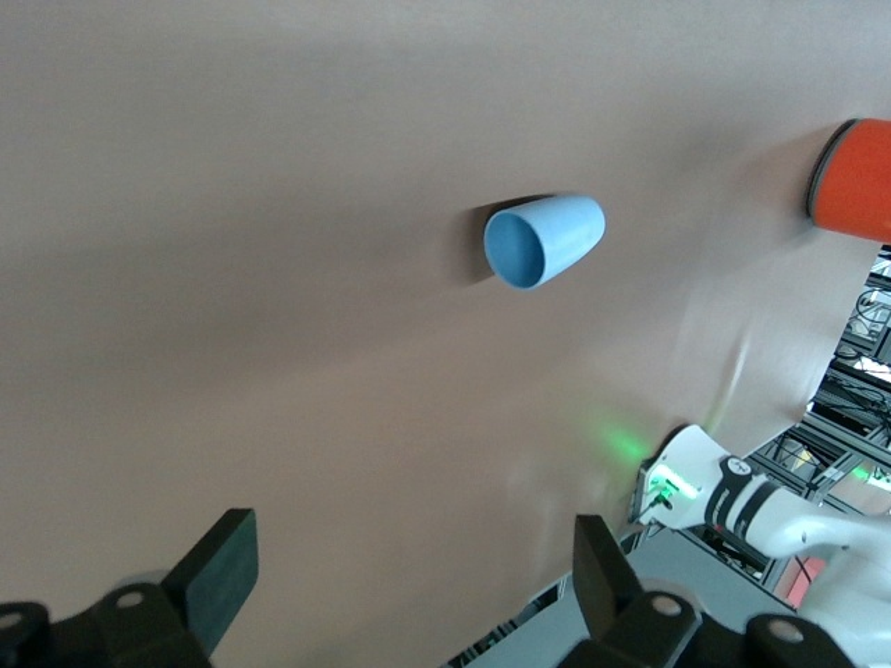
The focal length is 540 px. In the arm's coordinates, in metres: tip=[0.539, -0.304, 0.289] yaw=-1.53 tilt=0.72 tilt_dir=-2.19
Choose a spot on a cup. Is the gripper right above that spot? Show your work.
Cup: pixel (547, 240)
Going straight down, the gripper lands at: (195, 268)
Offset right in the image ≈ 0.273 m
Offset up in the image ≈ -0.018 m (measured in the arm's xy plane; from this camera angle, the point appears above the landing spot)
Image right, in the arm's axes = (cos(yaw), sin(yaw)) = (cos(-1.53), sin(-1.53)) = (0.041, -0.999)
Image up, in the arm's axes = (-sin(yaw), cos(yaw)) = (0.999, 0.041)
Move = offset right × image right + offset up × image up = 0.273 × (0.041, -0.999) + (-0.018) × (0.999, 0.041) = (-0.007, -0.273) m
New position = tip + move = (0.539, -0.304) + (-0.007, -0.273) = (0.532, -0.577) m
Distance to move = √((-0.007)² + (-0.273)²) = 0.273 m
Lined up (within 0.02 m)? 0.273 ≥ 0.02, so no
